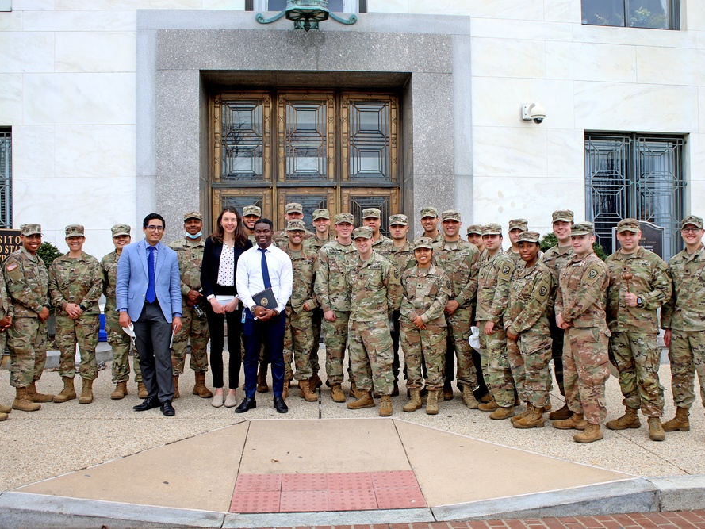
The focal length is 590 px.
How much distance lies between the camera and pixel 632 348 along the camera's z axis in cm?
550

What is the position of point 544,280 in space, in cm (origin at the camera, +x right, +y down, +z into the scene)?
(181, 15, 560)

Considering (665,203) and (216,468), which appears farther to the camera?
(665,203)

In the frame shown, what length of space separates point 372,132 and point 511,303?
620 cm

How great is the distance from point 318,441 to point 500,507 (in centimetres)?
184

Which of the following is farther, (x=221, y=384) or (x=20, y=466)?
(x=221, y=384)

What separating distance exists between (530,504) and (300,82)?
8.53 metres

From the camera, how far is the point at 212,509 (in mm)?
4001

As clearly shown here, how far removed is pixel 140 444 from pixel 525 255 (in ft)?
12.7

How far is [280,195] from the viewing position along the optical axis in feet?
35.7

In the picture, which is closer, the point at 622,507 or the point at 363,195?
the point at 622,507

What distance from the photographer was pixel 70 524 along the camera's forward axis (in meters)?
3.90

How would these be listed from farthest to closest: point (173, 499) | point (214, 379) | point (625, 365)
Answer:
point (214, 379)
point (625, 365)
point (173, 499)

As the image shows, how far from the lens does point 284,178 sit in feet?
35.8

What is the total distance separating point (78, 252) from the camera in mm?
6929

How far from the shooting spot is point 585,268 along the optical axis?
529cm

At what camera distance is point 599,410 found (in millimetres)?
5267

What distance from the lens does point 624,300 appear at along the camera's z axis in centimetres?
547

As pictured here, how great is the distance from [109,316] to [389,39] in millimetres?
6684

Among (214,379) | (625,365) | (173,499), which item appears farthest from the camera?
(214,379)

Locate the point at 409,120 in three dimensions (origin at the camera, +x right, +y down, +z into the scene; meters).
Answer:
(1.02, -2.56, 10.58)

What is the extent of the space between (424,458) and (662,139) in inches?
359

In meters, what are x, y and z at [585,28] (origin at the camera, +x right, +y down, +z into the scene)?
(4.23, -4.28, 10.75)
